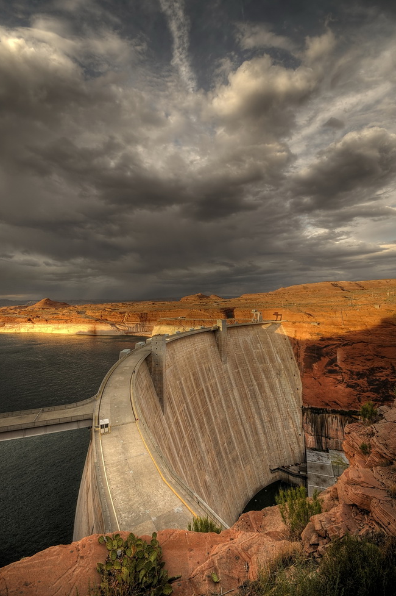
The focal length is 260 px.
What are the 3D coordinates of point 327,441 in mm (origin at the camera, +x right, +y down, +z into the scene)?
(17642, 19760, 35318)

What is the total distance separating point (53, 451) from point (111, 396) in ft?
55.7

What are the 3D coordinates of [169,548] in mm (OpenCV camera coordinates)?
(-748, 6538, 6742)

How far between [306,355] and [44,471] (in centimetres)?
3660

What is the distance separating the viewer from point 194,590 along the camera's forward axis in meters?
5.66

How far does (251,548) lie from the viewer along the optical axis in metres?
6.58

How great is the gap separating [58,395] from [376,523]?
137ft

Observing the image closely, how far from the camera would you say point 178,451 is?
1954 centimetres

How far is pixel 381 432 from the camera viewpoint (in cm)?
1448

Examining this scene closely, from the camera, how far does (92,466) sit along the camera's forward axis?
13.0 metres

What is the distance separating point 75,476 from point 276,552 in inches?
1011

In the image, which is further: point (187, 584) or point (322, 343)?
point (322, 343)

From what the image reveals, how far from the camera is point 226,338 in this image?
34.8 m

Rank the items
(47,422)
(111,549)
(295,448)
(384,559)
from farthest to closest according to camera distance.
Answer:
1. (295,448)
2. (47,422)
3. (111,549)
4. (384,559)

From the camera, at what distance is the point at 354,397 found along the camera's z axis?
35.9 m

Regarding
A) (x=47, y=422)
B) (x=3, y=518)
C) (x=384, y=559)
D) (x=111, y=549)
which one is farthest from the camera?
(x=3, y=518)

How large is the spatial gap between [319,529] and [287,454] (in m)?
30.5

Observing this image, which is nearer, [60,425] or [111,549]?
[111,549]

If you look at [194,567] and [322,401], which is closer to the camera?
[194,567]

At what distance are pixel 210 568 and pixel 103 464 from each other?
312 inches

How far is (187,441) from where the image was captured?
22094mm

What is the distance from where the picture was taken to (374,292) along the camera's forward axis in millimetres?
68755

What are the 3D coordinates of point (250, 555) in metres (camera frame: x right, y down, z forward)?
(1.30, 6.36, 6.38)
